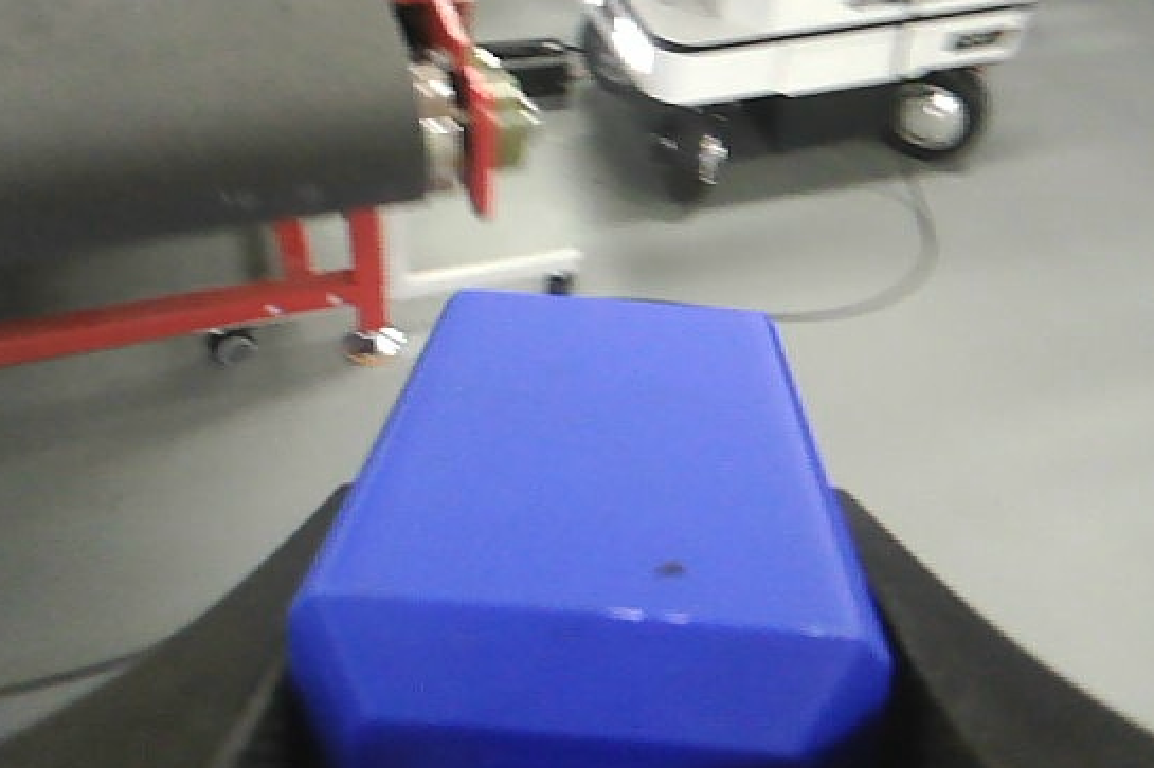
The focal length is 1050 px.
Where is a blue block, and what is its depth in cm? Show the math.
Location: (593, 527)
Edges: (312, 568), (862, 568)
Apparent span = 862 - 312 = 550 px
Real span ~ 4.7 cm
Depth = focal length * real span / apparent span = 1050 * 4.7 / 550 = 9.0 cm
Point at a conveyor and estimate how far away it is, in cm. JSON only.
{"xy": [132, 20], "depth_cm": 64.7}
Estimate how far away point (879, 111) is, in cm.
200.9
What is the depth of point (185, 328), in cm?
137.3
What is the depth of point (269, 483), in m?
1.369
